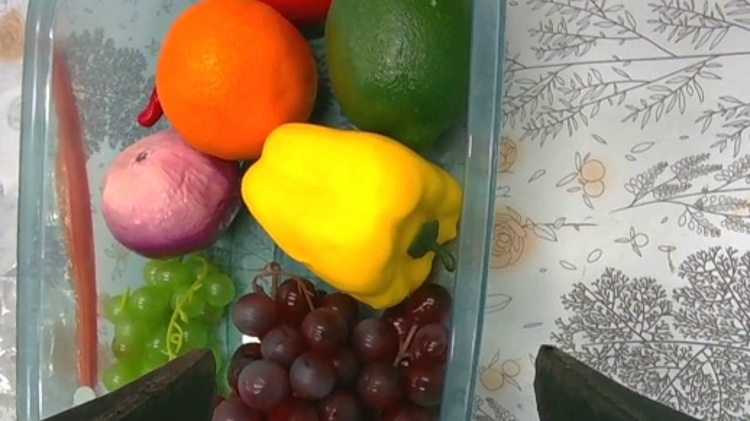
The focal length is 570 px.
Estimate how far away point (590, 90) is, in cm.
25.0
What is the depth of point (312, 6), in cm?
27.0
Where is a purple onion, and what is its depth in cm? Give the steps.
Position in the image: (171, 197)
Edge pixels: (108, 168), (226, 228)
Apparent span = √((226 − 108)² + (228 − 168)²) = 132 px
True span ≈ 7.0 cm
Depth = focal length × true span ÷ apparent span = 570 × 7.0 ÷ 132 = 30.2 cm
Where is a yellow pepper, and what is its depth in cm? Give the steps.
Position in the image: (355, 207)
Edge pixels: (317, 275), (397, 143)
Apparent span = √((397 − 317)² + (275 − 143)²) = 154 px
True span ≈ 6.2 cm
Depth = focal length × true span ÷ apparent span = 570 × 6.2 ÷ 154 = 22.9 cm
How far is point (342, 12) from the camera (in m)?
0.231
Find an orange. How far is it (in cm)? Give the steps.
Position in the image: (236, 64)
Edge pixels: (170, 121), (294, 28)
Apparent span = √((294 − 170)² + (121 − 28)²) = 155 px
True span ≈ 7.2 cm
Depth = focal length × true span ÷ apparent span = 570 × 7.2 ÷ 155 = 26.5 cm
